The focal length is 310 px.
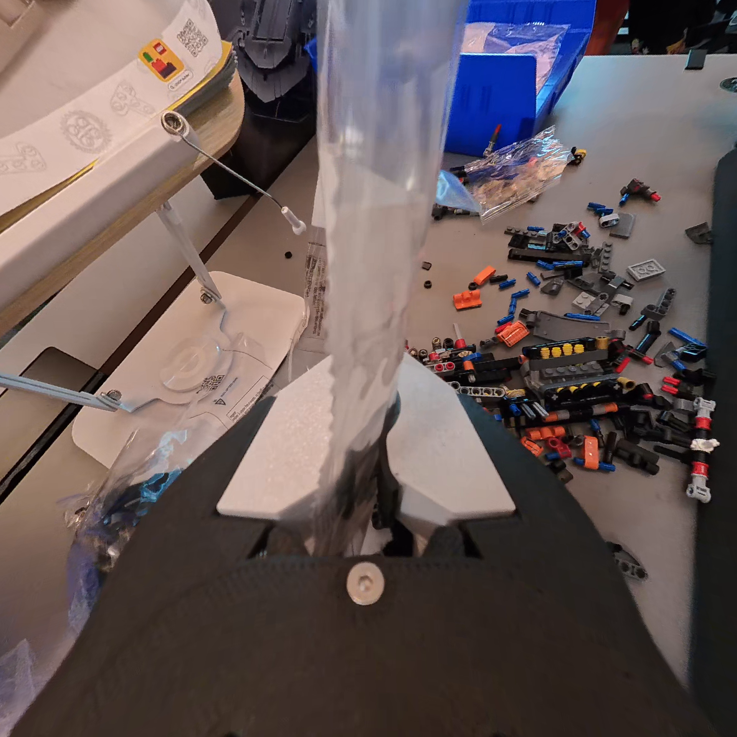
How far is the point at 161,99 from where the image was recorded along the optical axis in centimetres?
17.0

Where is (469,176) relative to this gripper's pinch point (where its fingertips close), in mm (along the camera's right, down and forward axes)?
(115, -203, 201)

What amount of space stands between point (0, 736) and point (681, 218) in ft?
2.193

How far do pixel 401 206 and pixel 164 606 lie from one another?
0.259 feet

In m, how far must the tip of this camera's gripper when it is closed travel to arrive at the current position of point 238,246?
0.321

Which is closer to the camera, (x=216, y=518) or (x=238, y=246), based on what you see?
(x=216, y=518)

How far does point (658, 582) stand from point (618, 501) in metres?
0.045

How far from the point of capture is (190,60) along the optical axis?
0.174 m

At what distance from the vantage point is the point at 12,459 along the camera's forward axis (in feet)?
0.988

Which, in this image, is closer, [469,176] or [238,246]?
[469,176]

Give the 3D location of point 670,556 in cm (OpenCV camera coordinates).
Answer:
(18.5, 11.5, 18.9)

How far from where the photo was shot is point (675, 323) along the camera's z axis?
254 millimetres

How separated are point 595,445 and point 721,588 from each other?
89mm

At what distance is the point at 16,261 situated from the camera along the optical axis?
139 mm

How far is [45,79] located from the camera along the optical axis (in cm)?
14.8

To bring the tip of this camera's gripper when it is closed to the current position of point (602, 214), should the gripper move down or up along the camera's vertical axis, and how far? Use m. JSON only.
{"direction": "up", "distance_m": 0.142}

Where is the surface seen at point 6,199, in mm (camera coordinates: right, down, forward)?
(-162, -75, 138)

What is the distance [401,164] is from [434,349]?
8.77 inches

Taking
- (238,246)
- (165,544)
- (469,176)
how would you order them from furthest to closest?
(238,246)
(469,176)
(165,544)

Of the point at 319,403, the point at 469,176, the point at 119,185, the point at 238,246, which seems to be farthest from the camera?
the point at 238,246

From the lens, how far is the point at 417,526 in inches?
2.76

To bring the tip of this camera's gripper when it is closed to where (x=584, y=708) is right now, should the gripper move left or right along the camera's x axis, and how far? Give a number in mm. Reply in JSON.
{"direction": "right", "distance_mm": 26}

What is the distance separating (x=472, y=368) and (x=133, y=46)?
0.276 meters

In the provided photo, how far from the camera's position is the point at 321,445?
0.078m

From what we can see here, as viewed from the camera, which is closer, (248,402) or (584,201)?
(248,402)

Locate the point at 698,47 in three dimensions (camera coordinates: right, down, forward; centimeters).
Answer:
(152.7, -148.6, 143.1)

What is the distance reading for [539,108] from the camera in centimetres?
33.1
